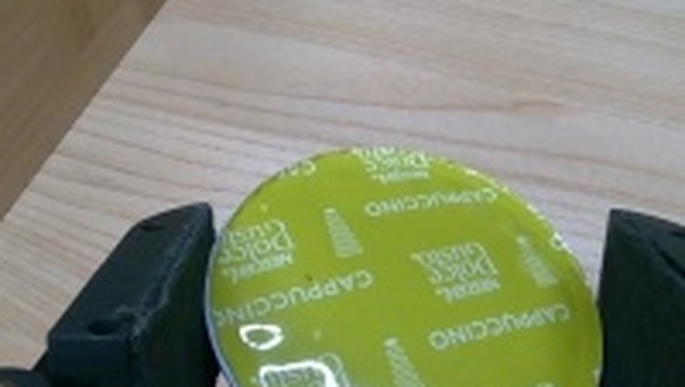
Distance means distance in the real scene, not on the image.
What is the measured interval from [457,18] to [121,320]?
154mm

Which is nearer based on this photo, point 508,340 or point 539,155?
point 508,340

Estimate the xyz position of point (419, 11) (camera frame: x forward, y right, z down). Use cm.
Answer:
(20.3, 2.1, -4.9)

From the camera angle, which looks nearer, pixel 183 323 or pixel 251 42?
pixel 183 323

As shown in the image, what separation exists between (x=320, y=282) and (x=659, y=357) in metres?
0.039

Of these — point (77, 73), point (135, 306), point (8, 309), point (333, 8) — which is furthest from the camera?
point (333, 8)

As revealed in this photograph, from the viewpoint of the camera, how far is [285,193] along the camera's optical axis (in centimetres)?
9.3

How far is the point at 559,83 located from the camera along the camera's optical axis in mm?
185

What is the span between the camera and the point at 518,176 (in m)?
0.170

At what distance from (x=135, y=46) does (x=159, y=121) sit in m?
0.029

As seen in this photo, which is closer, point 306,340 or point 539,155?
point 306,340

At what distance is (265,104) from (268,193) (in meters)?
0.098

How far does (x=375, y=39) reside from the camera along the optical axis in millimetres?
198

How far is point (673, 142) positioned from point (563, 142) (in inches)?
0.98

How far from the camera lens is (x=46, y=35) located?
0.171 metres

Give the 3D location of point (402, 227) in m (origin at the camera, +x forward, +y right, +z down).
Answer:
(0.091, 0.007, 0.004)

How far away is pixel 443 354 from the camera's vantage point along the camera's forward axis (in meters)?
0.080

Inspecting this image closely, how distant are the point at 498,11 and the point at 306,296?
0.140 meters

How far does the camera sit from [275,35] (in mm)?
202

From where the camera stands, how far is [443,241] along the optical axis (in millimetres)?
90

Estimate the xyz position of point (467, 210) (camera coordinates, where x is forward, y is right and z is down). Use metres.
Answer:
(0.094, 0.016, 0.002)

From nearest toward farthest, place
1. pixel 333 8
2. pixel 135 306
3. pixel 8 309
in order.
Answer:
1. pixel 135 306
2. pixel 8 309
3. pixel 333 8

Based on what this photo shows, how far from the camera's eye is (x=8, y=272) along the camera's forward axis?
164mm
